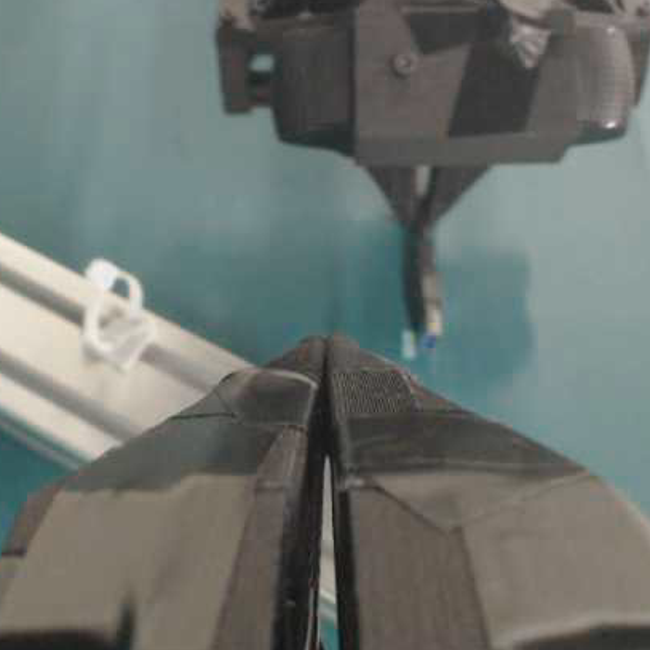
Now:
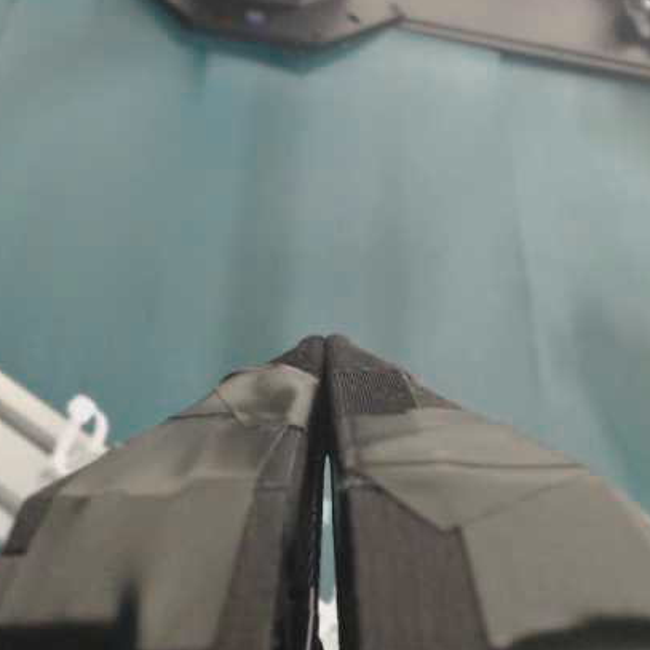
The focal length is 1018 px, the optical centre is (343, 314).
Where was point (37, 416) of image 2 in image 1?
[64, 286]
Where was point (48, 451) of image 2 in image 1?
[77, 321]
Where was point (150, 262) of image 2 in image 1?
[168, 90]
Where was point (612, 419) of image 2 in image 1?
out of view
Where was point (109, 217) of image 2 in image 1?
[115, 47]
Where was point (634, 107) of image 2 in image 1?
out of view
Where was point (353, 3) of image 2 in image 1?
out of view
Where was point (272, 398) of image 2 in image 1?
on the gripper
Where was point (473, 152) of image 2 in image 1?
out of view
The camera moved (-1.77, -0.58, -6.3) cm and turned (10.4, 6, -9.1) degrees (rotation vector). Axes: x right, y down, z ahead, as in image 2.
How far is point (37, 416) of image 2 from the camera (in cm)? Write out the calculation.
In image 1: (64, 286)
Lens distortion: small
Corrected for the turn = (64, 286) rotated by (-10.4, -6, 9.1) degrees = (-64, 419)
Parallax in x = -64 - 37 = -101 px
Pixels from centre = -64 - 343 = -407 px
Depth = (focal length · move right - pixels from centre · move ahead) / parallax = (1018 · (-1.77) - (-407) · (-6.3)) / (-101) = (-1801.86 - 2564.1) / (-101) = -4365.96 / (-101) = 43.2 cm
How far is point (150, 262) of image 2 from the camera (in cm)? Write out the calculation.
In image 1: (168, 90)
Lens distortion: small
Corrected for the turn = (168, 90) rotated by (-10.4, -6, 9.1) degrees = (85, 242)
Parallax in x = 85 - 150 = -65 px
Pixels from centre = 85 - 343 = -258 px
Depth = (focal length · move right - pixels from centre · move ahead) / parallax = (1018 · (-1.77) - (-258) · (-6.3)) / (-65) = (-1801.86 - 1625.4) / (-65) = -3427.26 / (-65) = 52.7 cm
